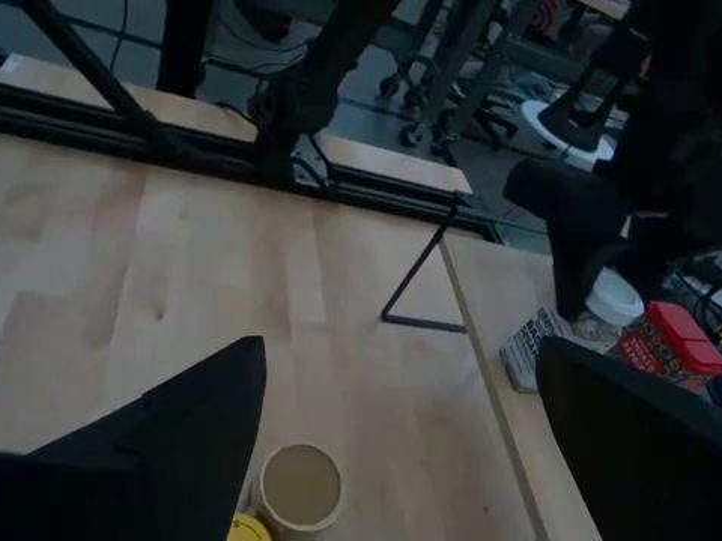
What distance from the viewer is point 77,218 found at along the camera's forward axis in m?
0.52

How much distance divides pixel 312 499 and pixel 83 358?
0.818 feet

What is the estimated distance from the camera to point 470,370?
59.3 centimetres

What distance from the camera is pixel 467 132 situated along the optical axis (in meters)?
3.06

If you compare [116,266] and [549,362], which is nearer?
[549,362]

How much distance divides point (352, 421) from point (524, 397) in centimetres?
17.4

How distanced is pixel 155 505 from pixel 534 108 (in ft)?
6.65

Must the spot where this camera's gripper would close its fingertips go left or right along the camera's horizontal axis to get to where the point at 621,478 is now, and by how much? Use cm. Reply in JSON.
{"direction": "right", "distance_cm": 3.3}

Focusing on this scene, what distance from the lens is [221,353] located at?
0.308ft

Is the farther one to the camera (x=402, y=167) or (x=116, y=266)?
(x=402, y=167)

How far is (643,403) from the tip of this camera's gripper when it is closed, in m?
0.05

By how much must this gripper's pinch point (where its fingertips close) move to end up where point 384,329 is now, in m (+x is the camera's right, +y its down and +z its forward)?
(0.019, 0.052, 0.475)

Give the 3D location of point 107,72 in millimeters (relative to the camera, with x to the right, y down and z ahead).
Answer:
(-287, -224, 547)

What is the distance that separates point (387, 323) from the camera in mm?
593

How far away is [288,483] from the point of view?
1.013 feet

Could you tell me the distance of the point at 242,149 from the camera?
0.69 metres

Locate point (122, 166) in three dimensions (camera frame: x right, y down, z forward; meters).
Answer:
(-0.299, -0.131, 0.607)

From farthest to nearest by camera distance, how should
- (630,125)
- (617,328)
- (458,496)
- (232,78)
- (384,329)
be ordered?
(232,78), (384,329), (458,496), (617,328), (630,125)

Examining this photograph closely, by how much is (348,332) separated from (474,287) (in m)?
0.16

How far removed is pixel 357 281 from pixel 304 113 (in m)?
0.22

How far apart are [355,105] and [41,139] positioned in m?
2.33

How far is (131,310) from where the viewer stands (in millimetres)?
471

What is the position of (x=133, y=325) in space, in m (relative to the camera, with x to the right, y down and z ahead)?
(-0.217, 0.052, 0.461)

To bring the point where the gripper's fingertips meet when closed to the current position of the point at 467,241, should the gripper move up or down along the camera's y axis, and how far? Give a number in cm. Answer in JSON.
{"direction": "up", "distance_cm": 5.0}

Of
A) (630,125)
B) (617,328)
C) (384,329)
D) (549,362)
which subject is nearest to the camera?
(549,362)

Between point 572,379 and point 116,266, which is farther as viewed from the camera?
point 116,266

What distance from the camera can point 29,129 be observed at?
1.877 ft
